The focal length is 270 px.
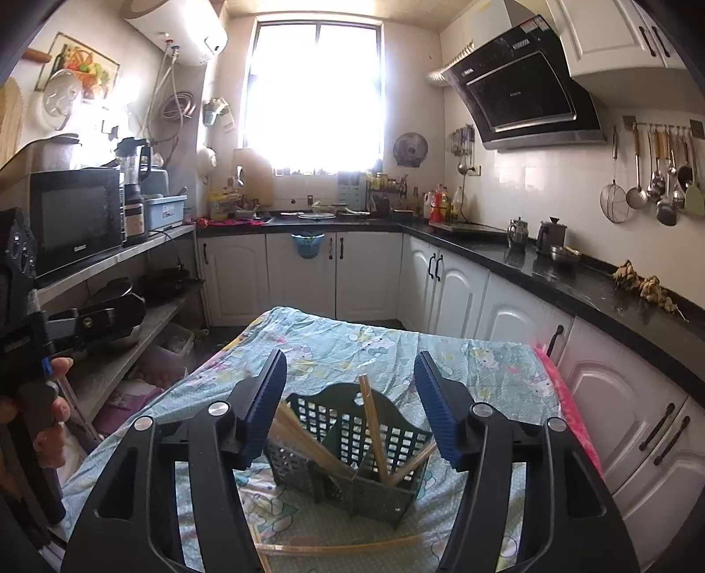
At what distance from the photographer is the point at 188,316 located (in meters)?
1.472

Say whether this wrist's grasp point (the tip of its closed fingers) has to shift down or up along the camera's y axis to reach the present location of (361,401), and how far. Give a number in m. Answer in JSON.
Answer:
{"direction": "down", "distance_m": 0.083}

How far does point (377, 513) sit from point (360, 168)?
2.148 metres

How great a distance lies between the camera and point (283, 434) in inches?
7.93

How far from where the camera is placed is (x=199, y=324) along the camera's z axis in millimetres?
1502

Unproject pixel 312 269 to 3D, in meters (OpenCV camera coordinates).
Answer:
(-0.223, -0.121, 1.593)

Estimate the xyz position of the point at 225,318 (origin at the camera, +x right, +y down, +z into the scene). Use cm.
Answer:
(-79.8, 18.8, 160.3)

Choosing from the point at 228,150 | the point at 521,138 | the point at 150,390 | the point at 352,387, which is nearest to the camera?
the point at 352,387

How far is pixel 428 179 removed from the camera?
6.640ft

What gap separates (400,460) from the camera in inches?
10.76

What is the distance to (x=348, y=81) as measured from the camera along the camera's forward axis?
1.772 metres

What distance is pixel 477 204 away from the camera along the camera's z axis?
65.72 inches

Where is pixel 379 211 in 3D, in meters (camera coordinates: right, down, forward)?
(0.216, -0.586, 1.966)

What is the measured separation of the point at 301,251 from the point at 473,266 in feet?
3.047

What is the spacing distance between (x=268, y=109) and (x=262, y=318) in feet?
6.127

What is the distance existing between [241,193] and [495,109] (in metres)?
1.718

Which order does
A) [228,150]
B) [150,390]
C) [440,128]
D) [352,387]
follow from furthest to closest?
[440,128] > [228,150] > [150,390] > [352,387]

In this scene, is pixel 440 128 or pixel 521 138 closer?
pixel 521 138

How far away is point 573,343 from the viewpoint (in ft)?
1.617

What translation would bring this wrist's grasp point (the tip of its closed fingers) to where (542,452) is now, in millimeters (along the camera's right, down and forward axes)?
(58, 13, -73)

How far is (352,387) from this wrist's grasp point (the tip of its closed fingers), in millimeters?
158

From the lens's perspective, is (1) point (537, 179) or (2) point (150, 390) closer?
(2) point (150, 390)

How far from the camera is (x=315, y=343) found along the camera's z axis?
63.5 cm

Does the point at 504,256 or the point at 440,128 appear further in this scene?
the point at 440,128

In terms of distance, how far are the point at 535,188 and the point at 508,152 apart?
326 mm

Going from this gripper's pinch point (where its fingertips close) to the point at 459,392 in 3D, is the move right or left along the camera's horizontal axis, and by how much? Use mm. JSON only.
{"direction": "right", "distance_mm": 39}

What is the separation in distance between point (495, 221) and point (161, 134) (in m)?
2.259
